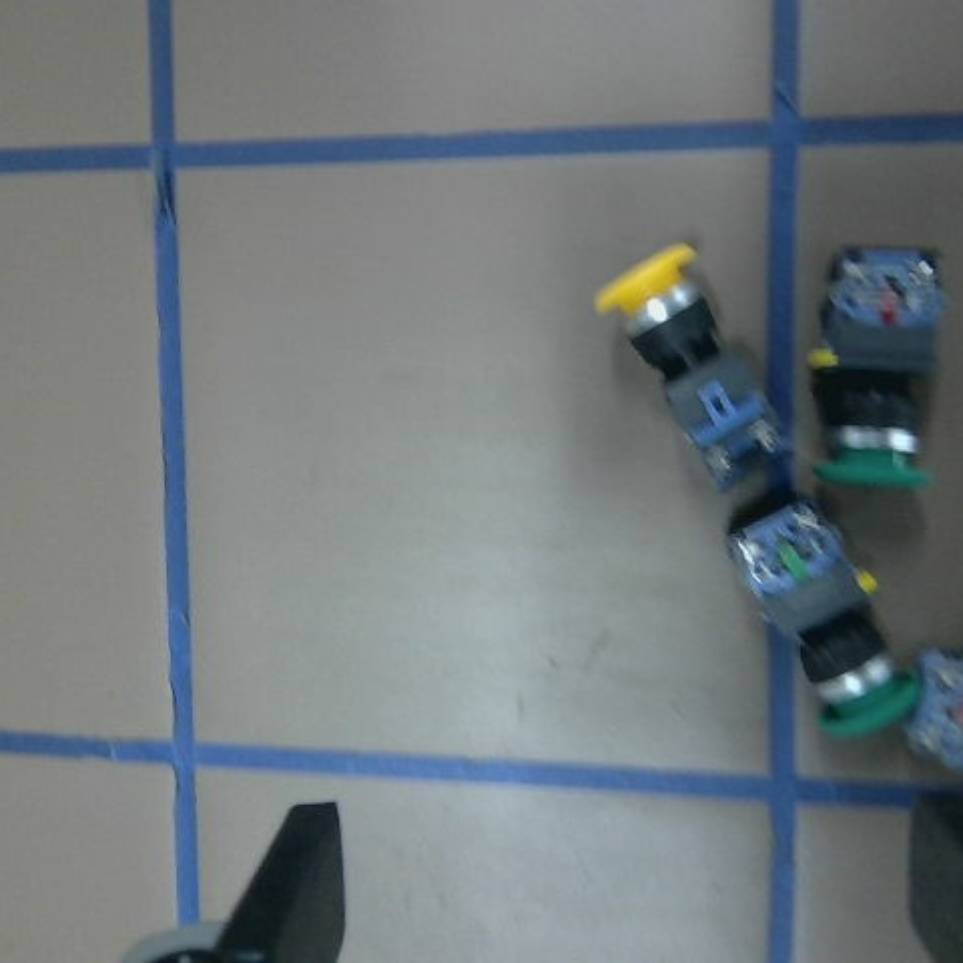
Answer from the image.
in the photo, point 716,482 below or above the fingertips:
above
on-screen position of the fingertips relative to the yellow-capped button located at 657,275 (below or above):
below
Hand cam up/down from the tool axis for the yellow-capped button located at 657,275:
up
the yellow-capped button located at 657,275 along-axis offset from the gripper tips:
161 millimeters
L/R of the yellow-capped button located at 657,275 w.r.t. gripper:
right
